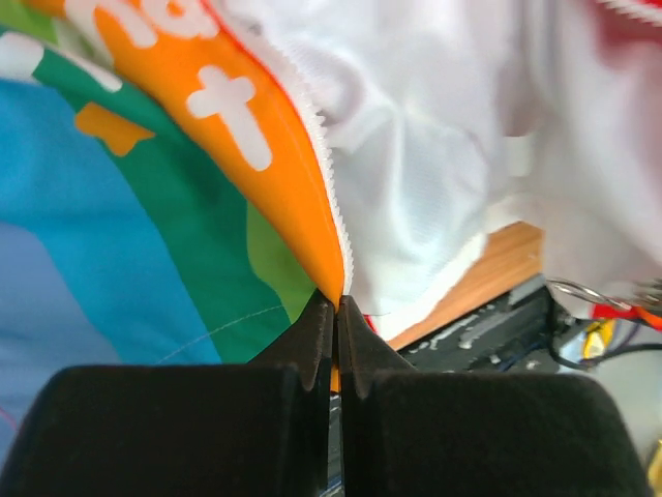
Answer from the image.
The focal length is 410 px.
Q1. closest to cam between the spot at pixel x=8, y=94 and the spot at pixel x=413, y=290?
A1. Out of the spot at pixel x=8, y=94 and the spot at pixel x=413, y=290, closest to the camera is the spot at pixel x=8, y=94.

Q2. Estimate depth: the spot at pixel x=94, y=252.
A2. From where the picture was taken, the spot at pixel x=94, y=252 is about 137 millimetres away.

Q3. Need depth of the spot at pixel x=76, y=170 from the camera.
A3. The distance between the camera and the spot at pixel x=76, y=170 comes out to 121 millimetres.

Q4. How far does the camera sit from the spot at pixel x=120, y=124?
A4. Along the camera's viewing axis, the spot at pixel x=120, y=124 is 122 millimetres out.

